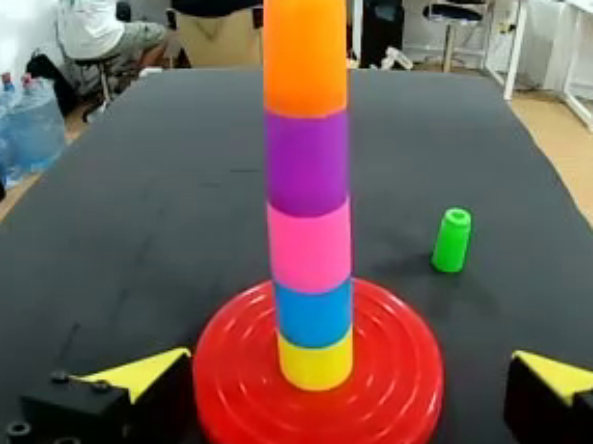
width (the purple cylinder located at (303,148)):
3.4 cm
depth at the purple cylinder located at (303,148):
17.1 cm
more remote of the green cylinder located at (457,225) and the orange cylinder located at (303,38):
the green cylinder
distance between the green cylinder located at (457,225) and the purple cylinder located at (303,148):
21.3 cm
